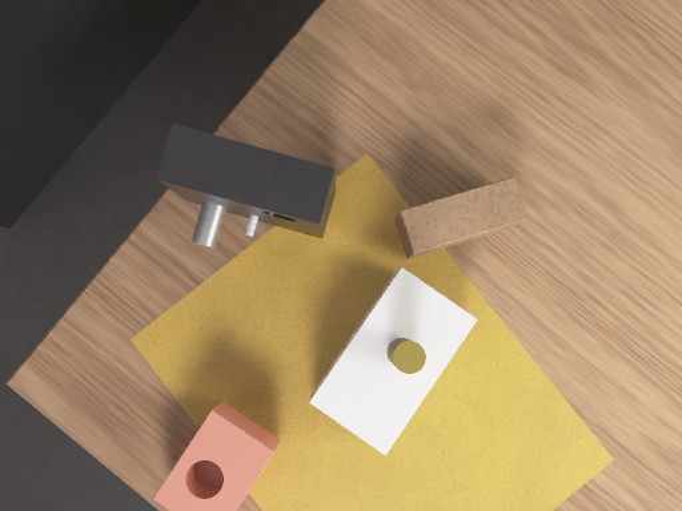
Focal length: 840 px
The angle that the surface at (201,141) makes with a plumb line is 90°.
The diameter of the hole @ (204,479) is 1.0 in.
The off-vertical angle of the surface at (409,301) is 90°.
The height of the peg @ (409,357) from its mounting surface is 2.6 in.
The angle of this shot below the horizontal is 86°.
